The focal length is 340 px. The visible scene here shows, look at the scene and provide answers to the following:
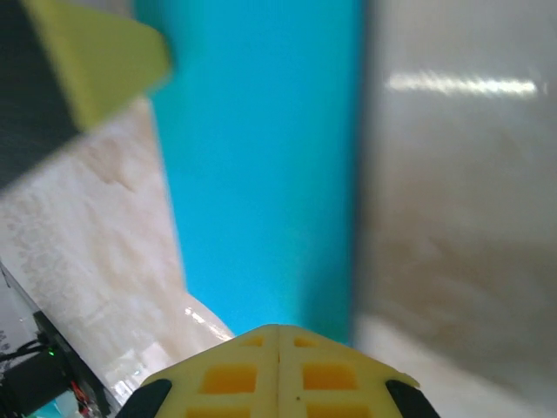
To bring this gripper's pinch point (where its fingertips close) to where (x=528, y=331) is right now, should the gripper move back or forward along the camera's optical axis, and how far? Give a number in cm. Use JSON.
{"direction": "back", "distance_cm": 2.3}

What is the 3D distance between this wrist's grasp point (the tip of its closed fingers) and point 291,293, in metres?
0.023

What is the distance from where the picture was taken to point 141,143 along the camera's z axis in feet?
0.484

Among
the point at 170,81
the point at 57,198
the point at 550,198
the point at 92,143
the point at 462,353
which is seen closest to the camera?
the point at 550,198

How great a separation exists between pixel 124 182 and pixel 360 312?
0.131m

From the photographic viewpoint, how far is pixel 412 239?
8.1cm

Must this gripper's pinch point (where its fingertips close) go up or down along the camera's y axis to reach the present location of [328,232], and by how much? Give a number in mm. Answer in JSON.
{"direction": "up", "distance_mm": 30}

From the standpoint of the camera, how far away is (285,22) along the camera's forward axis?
84 millimetres

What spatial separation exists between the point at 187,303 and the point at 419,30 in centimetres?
14.8

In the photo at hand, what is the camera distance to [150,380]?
0.064 m

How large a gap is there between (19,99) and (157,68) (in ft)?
0.133

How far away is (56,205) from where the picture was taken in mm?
261

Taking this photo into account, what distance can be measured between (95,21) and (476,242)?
107mm

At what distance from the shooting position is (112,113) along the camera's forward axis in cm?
9.1

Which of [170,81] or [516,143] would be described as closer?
[516,143]

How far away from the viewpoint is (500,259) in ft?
0.228

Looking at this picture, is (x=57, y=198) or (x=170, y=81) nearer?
(x=170, y=81)

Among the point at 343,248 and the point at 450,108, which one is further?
the point at 343,248

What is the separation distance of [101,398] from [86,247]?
0.226 m

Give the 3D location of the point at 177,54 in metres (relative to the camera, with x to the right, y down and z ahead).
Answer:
(-0.034, -0.053, 0.113)

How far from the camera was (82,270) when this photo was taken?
27.2cm

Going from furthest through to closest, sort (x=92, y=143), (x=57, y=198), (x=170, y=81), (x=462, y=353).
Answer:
(x=57, y=198) > (x=92, y=143) > (x=170, y=81) > (x=462, y=353)

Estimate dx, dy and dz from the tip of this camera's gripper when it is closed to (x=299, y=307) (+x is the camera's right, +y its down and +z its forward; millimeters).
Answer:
(6, -3, 21)

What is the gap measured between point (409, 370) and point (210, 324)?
0.095 m

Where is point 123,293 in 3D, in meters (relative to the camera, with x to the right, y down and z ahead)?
(-0.103, 0.054, 0.224)

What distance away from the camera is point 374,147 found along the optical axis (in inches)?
3.14

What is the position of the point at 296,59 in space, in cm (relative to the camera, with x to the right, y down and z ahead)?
(0.4, -3.8, 8.5)
